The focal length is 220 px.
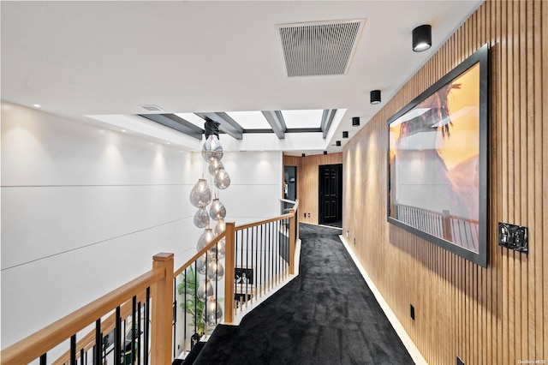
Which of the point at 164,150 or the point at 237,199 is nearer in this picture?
the point at 164,150

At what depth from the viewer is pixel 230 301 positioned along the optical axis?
245 centimetres

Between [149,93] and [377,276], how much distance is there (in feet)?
12.2

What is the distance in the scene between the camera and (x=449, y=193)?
4.86ft

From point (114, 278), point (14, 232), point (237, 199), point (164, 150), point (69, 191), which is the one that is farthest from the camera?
point (237, 199)

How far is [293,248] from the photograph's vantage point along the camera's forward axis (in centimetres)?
383

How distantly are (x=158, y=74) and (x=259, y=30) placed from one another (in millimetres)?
1119

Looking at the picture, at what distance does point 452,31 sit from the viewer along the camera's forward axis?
4.88 feet

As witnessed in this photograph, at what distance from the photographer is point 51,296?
2891 mm

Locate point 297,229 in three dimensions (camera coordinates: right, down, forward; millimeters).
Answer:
(583, 1155, 5531)

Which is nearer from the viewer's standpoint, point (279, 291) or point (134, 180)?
point (279, 291)

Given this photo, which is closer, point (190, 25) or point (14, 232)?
point (190, 25)

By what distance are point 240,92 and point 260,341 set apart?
2518 millimetres

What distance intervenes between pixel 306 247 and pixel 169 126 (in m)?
4.18

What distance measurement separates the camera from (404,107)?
213 centimetres

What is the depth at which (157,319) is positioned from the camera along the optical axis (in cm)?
131

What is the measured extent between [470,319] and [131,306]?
1.99 meters

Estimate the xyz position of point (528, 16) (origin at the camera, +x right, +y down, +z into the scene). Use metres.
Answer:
(1.12, -0.73, 0.98)

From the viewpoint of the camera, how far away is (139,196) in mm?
4633

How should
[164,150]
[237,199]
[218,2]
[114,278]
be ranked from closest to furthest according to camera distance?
[218,2], [114,278], [164,150], [237,199]

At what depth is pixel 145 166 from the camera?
484cm

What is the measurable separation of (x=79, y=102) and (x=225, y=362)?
10.4 feet

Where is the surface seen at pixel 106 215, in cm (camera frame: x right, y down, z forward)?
(-290, 57, 387)
